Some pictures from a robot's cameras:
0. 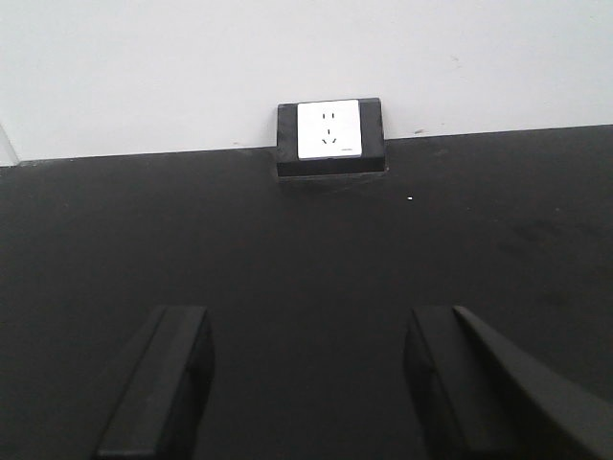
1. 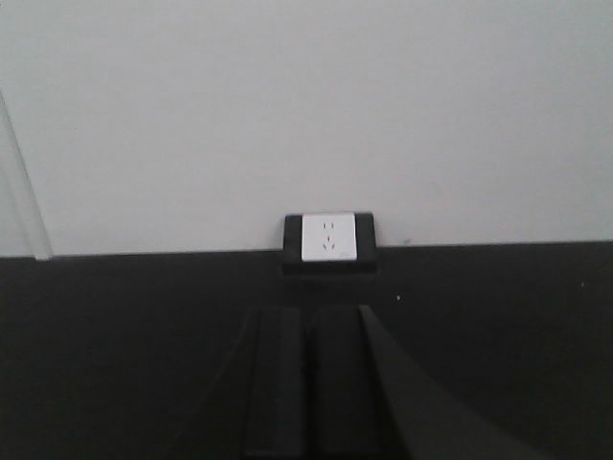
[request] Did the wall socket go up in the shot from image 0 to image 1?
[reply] no
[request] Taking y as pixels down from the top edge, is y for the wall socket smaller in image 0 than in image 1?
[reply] yes
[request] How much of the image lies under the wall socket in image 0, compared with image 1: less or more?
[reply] more
